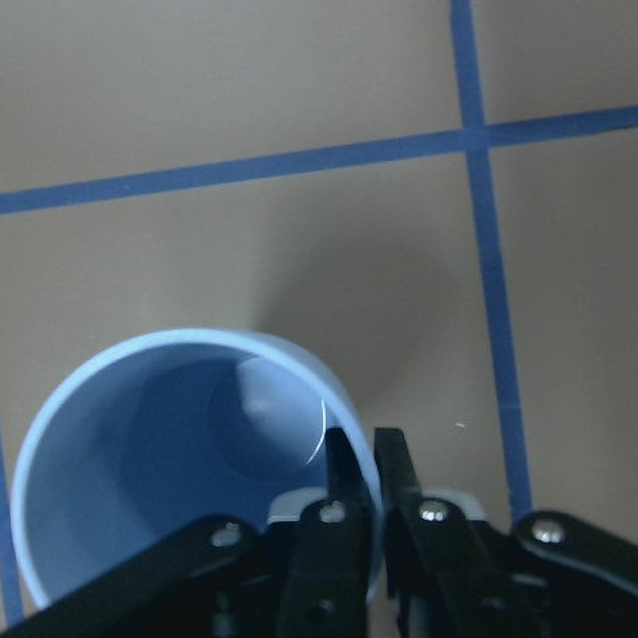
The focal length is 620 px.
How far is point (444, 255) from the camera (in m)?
0.266
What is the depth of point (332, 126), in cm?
27.1
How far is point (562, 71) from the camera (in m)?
0.263
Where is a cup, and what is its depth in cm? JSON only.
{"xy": [172, 459], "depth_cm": 20.9}
